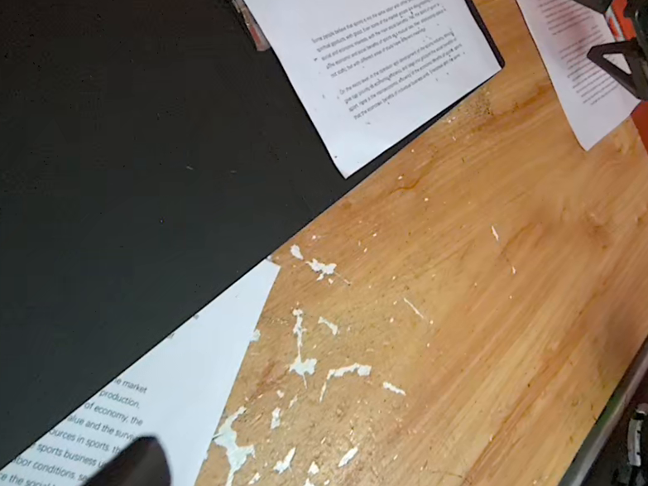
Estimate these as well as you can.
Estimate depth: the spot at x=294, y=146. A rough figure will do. ~15 in
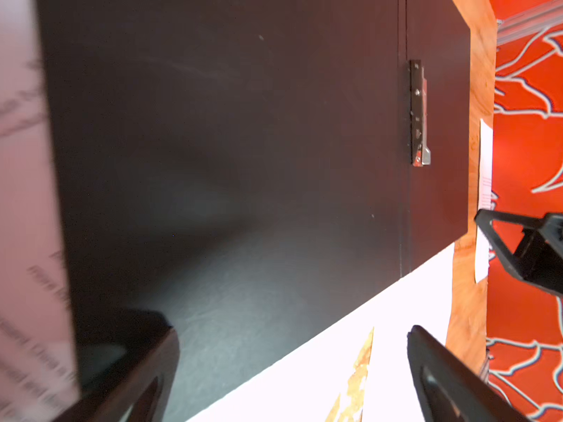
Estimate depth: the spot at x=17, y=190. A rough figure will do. ~3 in
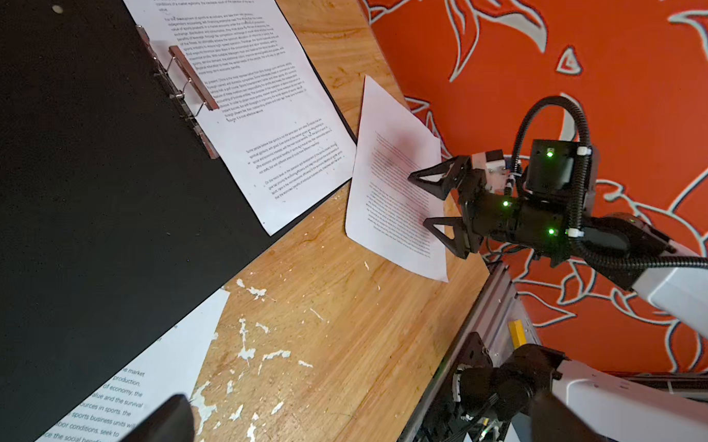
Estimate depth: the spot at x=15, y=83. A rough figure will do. ~11 in
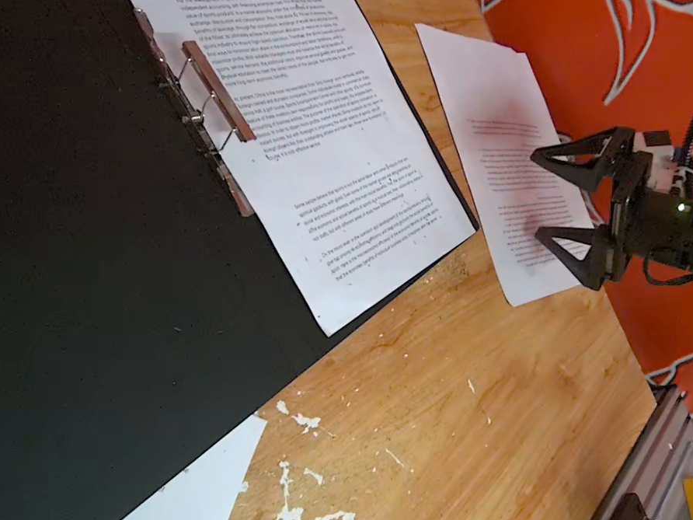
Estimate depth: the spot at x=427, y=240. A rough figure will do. ~18 in
